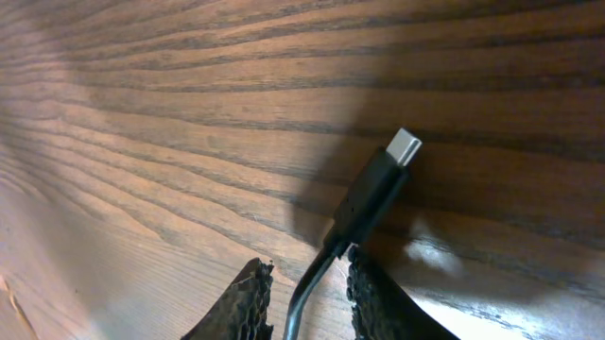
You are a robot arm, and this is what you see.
[INFO] the surface at x=551, y=262-to-surface at x=132, y=272 depth gap: 14.0 centimetres
[INFO] the surface at x=100, y=302 distance from viewpoint: 27.9 centimetres
[INFO] the surface at x=444, y=23 camera distance: 6.2 centimetres
[INFO] the surface at x=101, y=17 camera distance: 12.3 centimetres
[INFO] the surface at x=182, y=310 depth (from camera): 18.4 centimetres
[INFO] Euclidean distance the surface at x=382, y=180 to the surface at x=551, y=262: 4.1 centimetres
